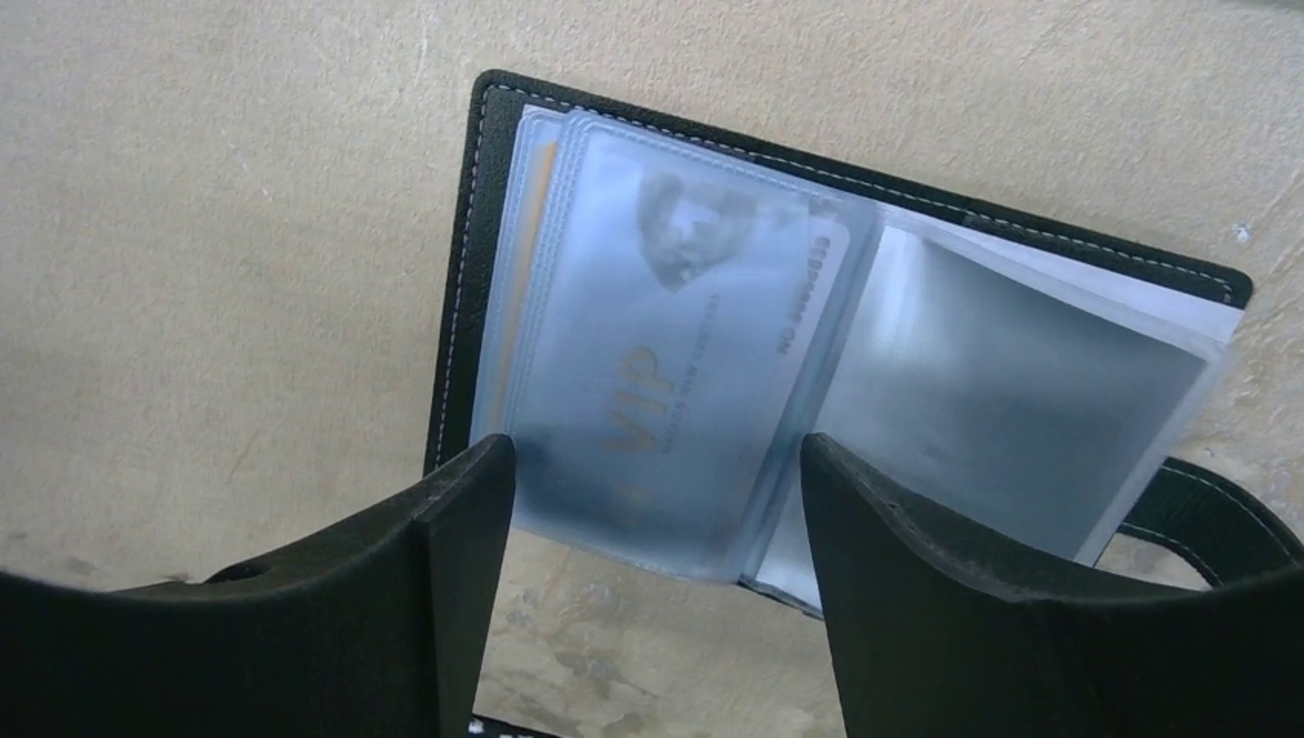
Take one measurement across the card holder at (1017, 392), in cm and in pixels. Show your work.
Physical size ≈ 15.0 cm
Edges: (448, 284), (1148, 476)
Apparent size = √((1148 − 448)² + (476 − 284)²) = 726 px
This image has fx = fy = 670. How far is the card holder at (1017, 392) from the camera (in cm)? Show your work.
Depth = focal length × physical size ÷ apparent size = 670 × 15.0 ÷ 726 = 13.8 cm
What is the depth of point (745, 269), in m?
0.130
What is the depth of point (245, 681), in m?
0.055
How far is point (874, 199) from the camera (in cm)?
13.4
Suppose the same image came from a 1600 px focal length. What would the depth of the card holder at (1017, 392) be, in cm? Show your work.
Depth = focal length × physical size ÷ apparent size = 1600 × 15.0 ÷ 726 = 33.1 cm
